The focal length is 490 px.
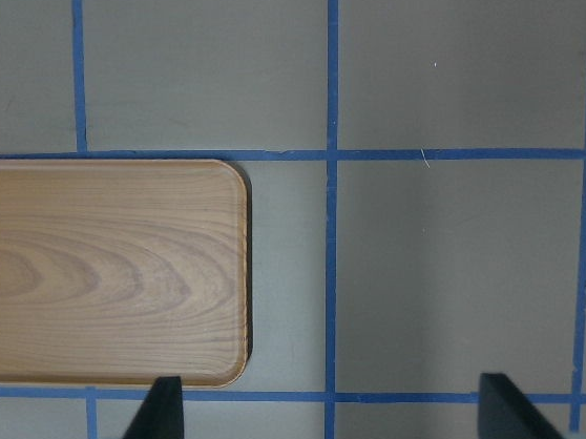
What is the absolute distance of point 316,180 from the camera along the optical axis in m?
0.465

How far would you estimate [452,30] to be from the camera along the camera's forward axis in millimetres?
448

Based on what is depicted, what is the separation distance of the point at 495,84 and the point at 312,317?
28.1 centimetres

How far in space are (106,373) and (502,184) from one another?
430 mm

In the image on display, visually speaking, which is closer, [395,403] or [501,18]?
[501,18]

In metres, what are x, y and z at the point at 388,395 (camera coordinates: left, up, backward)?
(-0.094, -0.174, -0.485)

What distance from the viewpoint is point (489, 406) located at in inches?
5.54

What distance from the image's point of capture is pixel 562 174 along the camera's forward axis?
45.8cm

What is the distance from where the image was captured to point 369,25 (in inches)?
17.70

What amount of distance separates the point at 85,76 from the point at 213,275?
0.747 feet

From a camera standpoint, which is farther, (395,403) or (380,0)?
(395,403)

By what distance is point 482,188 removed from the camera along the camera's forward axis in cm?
46.2

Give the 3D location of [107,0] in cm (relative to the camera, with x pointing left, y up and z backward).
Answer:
(17.5, 20.7, -45.4)

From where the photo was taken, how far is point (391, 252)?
1.543ft

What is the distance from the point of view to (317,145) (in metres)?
0.462

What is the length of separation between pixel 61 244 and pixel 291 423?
29.0 centimetres

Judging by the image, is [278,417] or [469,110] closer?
[469,110]

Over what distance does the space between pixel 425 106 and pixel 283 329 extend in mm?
255

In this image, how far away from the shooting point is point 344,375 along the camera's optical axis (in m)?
0.484

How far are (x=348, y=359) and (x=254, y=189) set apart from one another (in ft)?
0.627

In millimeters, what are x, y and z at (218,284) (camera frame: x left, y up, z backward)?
(72, -63, -476)
